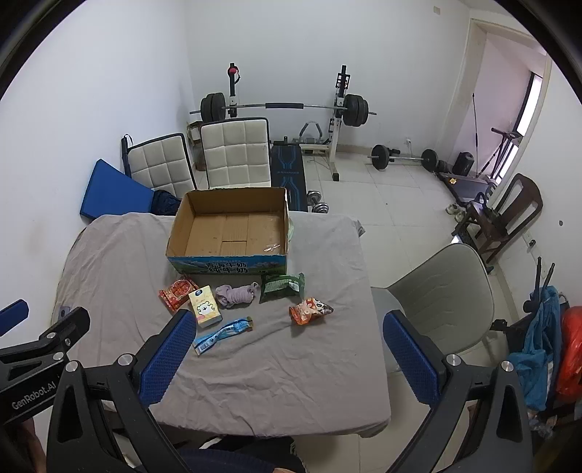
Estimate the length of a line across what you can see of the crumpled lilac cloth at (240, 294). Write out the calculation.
True size ≈ 10.5 cm
Edges: (216, 297), (255, 293)
Apparent size = sqrt((255 - 216)^2 + (297 - 293)^2) = 39 px
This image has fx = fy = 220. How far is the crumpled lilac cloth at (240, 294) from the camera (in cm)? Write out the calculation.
Distance = focal length * true size / apparent size = 220 * 10.5 / 39 = 59.2 cm
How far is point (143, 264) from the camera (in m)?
0.62
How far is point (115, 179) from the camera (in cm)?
83.1
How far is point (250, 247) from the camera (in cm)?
67.4
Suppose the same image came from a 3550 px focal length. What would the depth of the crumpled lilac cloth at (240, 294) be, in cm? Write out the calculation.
Distance = focal length * true size / apparent size = 3550 * 10.5 / 39 = 955.8 cm
